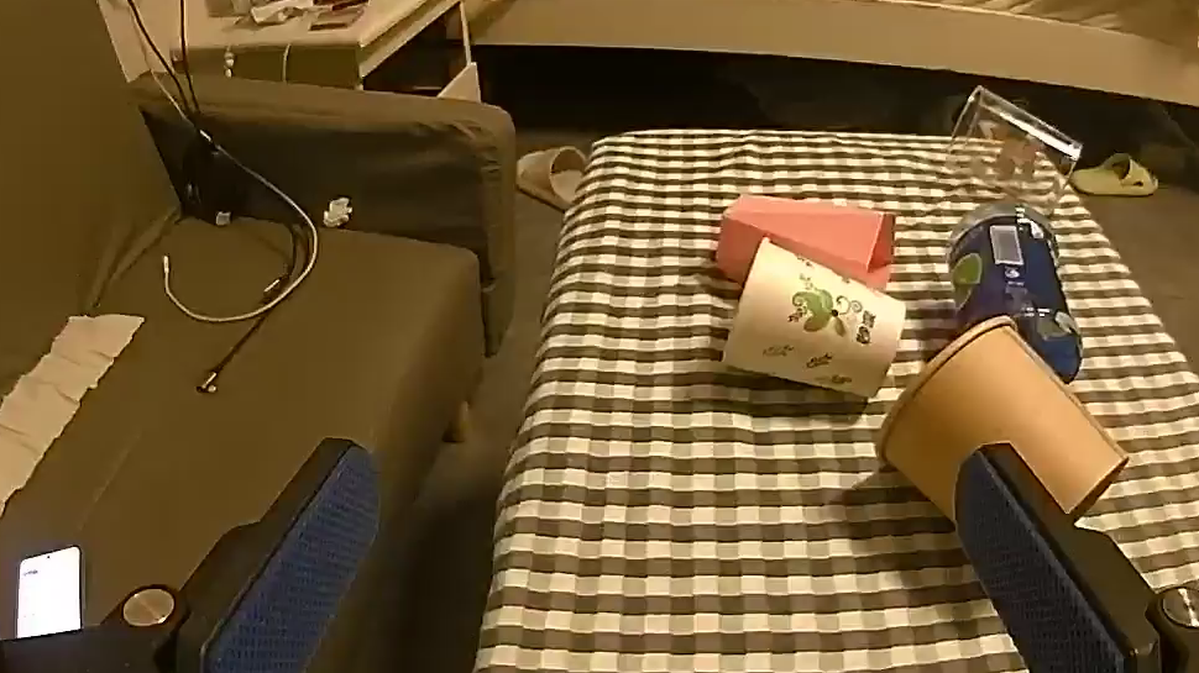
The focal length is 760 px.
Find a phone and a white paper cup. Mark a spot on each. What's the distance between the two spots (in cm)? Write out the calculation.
Phone: pixel (51, 578), depth ~ 43.8 cm
White paper cup: pixel (806, 321), depth ~ 36.2 cm
Offset in the image plane ~ 63.8 cm
Depth offset = 43.8 - 36.2 = 7.6 cm
Distance = sqrt(offset in the image plane**2 + depth offset**2) = sqrt(63.8**2 + 7.6**2) = 64.3 cm
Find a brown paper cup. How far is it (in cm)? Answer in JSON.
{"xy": [985, 388], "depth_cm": 29.1}
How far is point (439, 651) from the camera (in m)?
0.732
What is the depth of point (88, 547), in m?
0.480
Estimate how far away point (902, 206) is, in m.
0.543
